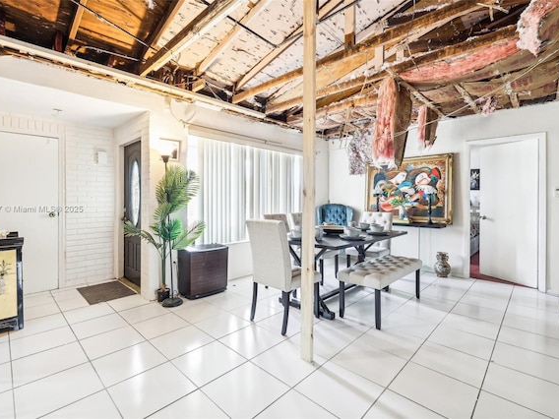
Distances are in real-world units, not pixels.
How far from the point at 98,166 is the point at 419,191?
17.1 feet

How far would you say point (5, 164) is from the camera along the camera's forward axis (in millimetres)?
3308

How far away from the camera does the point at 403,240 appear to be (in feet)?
16.9

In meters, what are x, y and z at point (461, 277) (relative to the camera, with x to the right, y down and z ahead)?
(2.86, 1.08, 4.46)

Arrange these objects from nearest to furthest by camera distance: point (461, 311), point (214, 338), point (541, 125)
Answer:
1. point (214, 338)
2. point (461, 311)
3. point (541, 125)

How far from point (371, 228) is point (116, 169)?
382cm

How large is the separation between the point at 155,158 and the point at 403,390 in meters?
3.35

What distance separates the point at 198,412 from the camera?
1634 millimetres

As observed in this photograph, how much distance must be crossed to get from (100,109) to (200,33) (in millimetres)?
1796

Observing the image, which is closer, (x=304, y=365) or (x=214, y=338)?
(x=304, y=365)

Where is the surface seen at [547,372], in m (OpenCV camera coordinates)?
(1.95, 1.19, 2.08)

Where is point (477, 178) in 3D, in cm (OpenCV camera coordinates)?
(454, -71, 648)

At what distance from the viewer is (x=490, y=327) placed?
2.78 metres

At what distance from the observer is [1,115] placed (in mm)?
3255

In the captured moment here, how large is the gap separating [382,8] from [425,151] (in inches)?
123

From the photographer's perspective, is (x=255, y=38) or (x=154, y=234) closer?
(x=255, y=38)

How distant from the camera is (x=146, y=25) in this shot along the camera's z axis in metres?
2.51

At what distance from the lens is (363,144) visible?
4.56 metres

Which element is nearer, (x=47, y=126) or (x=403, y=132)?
(x=403, y=132)

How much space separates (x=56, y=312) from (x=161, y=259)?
1201mm

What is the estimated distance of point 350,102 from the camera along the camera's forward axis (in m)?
3.71

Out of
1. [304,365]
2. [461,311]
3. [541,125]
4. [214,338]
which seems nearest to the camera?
[304,365]

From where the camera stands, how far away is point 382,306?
10.7 feet
